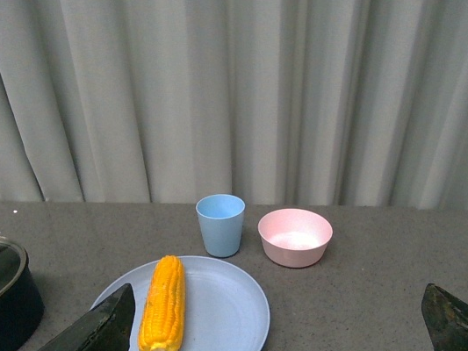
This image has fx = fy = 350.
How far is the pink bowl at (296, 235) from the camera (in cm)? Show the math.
Physical size ≈ 11.3 cm
Opposite edges: (262, 238), (330, 238)
Size in pixels = 330 - 262 = 68 px
Distance from the camera = focal length · physical size / size in pixels = 350 · 11.3 / 68 = 58.2 cm
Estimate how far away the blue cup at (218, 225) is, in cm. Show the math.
Physical size ≈ 6.4 cm
Opposite edges: (200, 225), (241, 225)
Size in pixels = 241 - 200 = 41 px
Distance from the camera = focal length · physical size / size in pixels = 350 · 6.4 / 41 = 54.6 cm
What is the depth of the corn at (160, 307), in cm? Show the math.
Physical size ≈ 4.8 cm
Opposite edges: (145, 304), (185, 312)
Size in pixels = √((185 - 145)² + (312 - 304)²) = 41 px
Distance from the camera = focal length · physical size / size in pixels = 350 · 4.8 / 41 = 41.0 cm
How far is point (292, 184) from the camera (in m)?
0.74
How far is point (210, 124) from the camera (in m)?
0.64
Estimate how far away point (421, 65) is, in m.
0.61
